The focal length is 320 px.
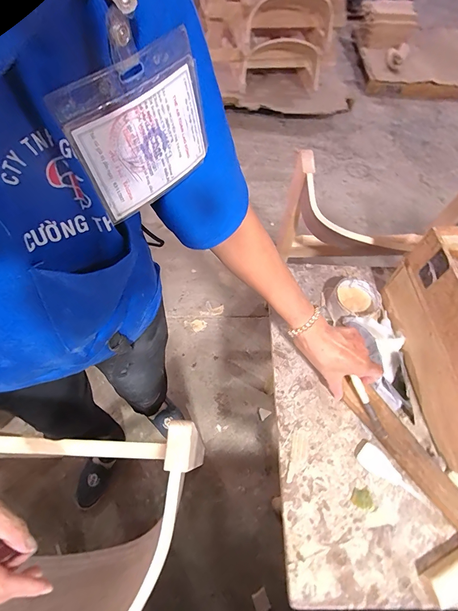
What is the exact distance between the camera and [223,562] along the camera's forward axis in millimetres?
911

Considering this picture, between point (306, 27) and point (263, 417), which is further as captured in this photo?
point (306, 27)

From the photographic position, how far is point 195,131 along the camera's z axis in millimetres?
230

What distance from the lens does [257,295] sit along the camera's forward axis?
4.386 ft

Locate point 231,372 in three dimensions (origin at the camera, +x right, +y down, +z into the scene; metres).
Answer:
(0.008, 0.254, 1.201)

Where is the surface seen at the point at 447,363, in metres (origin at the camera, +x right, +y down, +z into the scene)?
(0.309, 0.081, 0.446)

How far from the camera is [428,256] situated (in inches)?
18.67

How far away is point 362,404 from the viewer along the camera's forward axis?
47.7 centimetres

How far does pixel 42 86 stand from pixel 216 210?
0.17 metres

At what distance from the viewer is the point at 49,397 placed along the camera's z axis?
57.8cm

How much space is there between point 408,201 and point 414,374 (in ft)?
5.12

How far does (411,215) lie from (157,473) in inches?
66.76

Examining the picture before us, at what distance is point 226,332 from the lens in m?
1.28

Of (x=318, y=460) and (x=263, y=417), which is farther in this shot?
(x=263, y=417)

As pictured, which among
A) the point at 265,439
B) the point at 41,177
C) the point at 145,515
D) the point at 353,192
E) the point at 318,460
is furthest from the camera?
the point at 353,192

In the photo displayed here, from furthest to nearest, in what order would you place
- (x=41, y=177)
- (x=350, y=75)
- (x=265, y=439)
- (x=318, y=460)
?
(x=350, y=75), (x=265, y=439), (x=318, y=460), (x=41, y=177)

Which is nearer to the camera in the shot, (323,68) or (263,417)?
(263,417)

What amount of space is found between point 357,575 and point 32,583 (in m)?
0.36

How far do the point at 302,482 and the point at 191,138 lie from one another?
0.45 m

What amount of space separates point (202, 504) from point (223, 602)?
0.776 ft

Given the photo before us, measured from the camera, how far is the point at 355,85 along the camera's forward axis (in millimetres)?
2230

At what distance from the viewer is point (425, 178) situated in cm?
183.4

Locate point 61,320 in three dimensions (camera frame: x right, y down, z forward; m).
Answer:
(-0.120, 0.010, 0.226)
